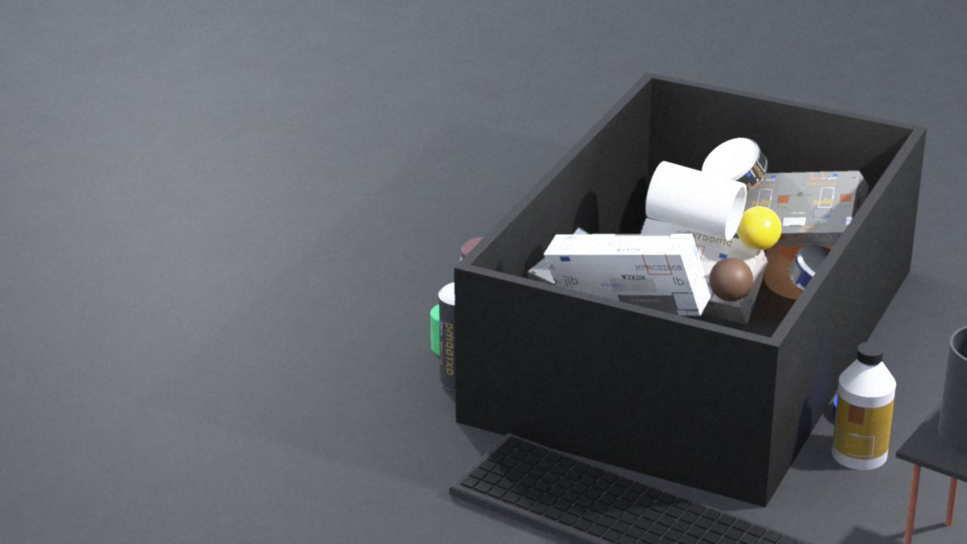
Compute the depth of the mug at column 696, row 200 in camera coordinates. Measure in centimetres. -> About 263 centimeters
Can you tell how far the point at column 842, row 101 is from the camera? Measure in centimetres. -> About 333 centimeters
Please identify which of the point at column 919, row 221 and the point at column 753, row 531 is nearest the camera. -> The point at column 753, row 531
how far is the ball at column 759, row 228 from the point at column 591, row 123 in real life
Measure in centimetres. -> About 65 centimeters
